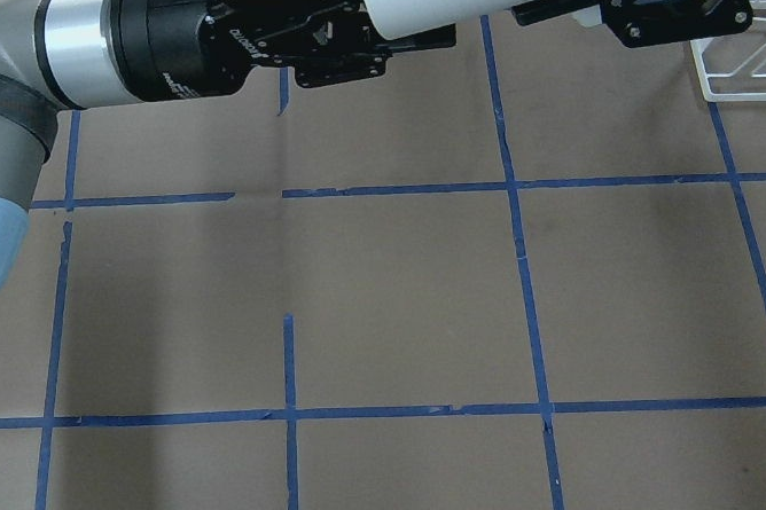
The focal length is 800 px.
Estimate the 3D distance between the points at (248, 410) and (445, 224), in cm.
28.8
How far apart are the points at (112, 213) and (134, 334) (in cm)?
14.0
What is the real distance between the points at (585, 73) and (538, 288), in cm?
27.1
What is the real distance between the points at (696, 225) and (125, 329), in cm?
60.7
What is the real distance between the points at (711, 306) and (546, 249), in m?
0.167
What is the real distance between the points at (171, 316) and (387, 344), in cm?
22.3
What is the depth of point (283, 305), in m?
0.830
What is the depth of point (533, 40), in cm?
94.7
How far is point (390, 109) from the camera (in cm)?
91.9
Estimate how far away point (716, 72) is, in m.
0.911
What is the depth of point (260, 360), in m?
0.807
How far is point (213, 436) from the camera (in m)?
0.780
